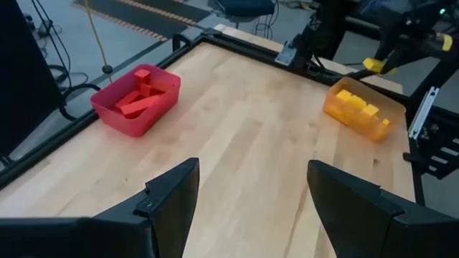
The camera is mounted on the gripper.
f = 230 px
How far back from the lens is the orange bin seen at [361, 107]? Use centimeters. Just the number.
60.4
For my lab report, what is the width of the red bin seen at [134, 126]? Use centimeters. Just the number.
18.8
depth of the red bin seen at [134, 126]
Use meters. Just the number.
0.491
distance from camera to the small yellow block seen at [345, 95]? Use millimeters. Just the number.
645
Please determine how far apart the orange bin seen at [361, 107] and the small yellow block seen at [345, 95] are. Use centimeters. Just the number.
6.0
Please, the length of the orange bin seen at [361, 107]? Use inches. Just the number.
7.5
